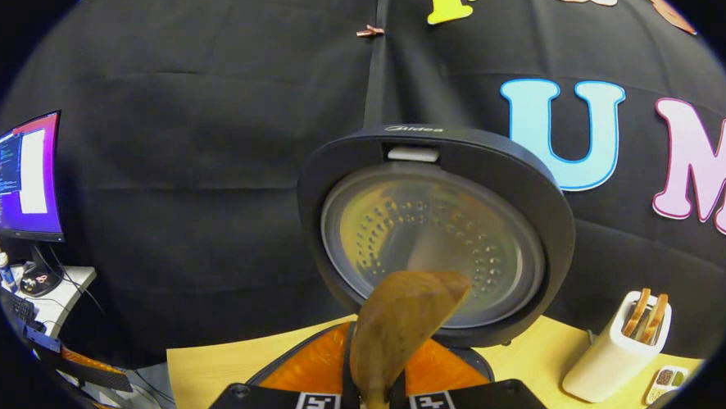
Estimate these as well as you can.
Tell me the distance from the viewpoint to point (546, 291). 14.5 cm
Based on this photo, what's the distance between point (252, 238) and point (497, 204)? 105.3 cm
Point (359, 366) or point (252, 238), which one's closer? point (359, 366)
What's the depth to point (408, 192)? 18.6 cm
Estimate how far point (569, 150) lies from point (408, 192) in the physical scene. 57.5 cm
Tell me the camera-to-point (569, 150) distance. 48.5 cm
